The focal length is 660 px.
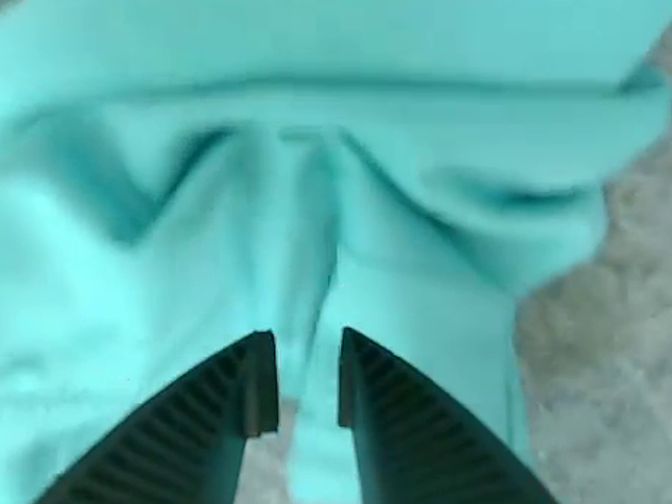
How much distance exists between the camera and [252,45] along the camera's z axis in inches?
6.39

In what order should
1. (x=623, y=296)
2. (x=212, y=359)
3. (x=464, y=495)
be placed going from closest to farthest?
(x=464, y=495) → (x=212, y=359) → (x=623, y=296)

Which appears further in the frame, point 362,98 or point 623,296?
point 623,296

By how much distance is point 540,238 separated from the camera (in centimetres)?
17.8

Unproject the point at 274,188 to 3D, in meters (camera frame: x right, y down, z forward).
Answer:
(-0.016, -0.016, 0.167)

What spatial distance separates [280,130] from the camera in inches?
6.40

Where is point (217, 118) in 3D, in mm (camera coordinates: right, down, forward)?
(-29, -33, 161)

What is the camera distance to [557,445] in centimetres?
21.4

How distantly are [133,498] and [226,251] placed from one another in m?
0.088

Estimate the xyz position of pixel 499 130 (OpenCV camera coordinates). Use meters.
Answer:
(0.040, -0.030, 0.163)

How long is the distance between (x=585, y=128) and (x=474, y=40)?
37 millimetres

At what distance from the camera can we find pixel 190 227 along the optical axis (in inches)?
6.54

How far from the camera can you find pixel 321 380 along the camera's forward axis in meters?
0.185

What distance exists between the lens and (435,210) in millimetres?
167

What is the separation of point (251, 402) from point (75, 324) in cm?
7.7

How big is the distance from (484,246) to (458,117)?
3.5 cm

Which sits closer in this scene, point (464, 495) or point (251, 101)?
point (464, 495)

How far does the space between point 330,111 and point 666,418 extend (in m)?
0.145

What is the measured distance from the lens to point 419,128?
16.0 cm

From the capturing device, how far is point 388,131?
16.1 centimetres

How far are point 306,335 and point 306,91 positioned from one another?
6.5 cm

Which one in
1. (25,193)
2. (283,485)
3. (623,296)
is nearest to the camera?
(25,193)

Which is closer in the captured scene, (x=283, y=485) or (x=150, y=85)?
(x=150, y=85)
